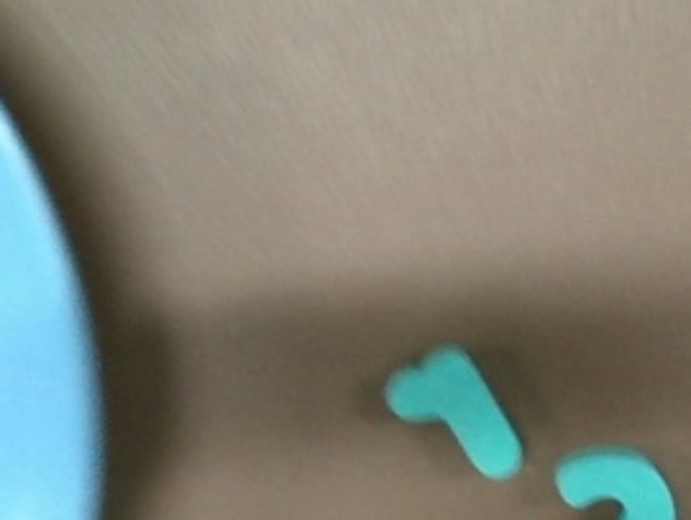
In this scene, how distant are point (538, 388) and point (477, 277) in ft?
0.076

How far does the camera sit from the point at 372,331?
0.180 metres

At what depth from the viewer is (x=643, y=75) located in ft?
0.564

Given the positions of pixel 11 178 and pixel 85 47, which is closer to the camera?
pixel 11 178

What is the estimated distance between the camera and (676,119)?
0.565 ft

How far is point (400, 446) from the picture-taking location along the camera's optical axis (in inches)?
7.15

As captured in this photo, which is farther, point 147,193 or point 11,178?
point 147,193

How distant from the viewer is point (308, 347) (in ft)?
0.596

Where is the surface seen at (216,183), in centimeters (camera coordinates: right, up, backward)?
(-2.2, 1.3, -18.0)

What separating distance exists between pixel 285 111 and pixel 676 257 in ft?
0.241

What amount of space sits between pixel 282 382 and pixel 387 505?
0.030m

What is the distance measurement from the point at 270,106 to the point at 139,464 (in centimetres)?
7.0

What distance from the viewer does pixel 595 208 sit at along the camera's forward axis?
6.88 inches

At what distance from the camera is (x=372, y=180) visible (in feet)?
0.584

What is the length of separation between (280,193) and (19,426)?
6.0 cm

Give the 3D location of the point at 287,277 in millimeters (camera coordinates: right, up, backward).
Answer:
(-10, -4, -181)

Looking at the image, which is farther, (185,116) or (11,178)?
(185,116)

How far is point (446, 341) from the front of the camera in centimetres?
17.9

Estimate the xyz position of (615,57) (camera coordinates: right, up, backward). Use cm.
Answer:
(4.6, 3.4, -17.2)

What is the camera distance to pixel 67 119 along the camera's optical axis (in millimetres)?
182
